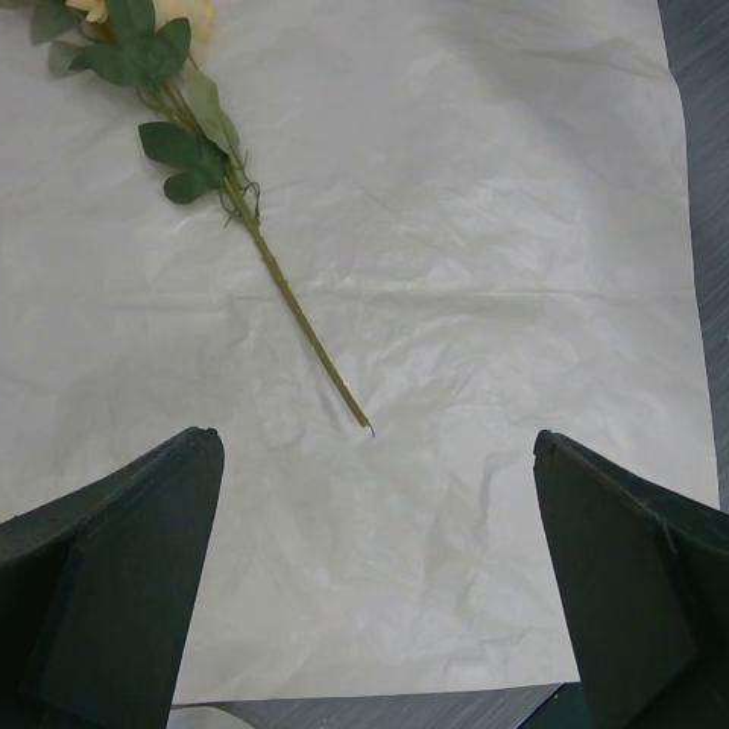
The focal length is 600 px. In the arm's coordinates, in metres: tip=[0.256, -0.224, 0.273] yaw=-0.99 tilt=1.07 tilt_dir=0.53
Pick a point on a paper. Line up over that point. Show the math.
Paper: pixel (468, 163)
Going straight down, the gripper lands at: (345, 468)
Offset right in the image ≈ 0.088 m
Offset up in the image ≈ 0.223 m
Image right, in the arm's axes = (cos(yaw), sin(yaw)) = (cos(-0.99), sin(-0.99)) = (0.549, -0.836)
Image up, in the arm's axes = (-sin(yaw), cos(yaw)) = (0.836, 0.549)
Move = offset right × image right + offset up × image up = 0.088 × (0.549, -0.836) + 0.223 × (0.836, 0.549) = (0.235, 0.049) m
Goal = tip + move = (0.256, -0.224) + (0.235, 0.049) = (0.491, -0.175) m
Distance to move = √(0.235² + 0.049²) = 0.240 m
Lined up to begin with (within 0.02 m)? 0.240 ≥ 0.02, so no
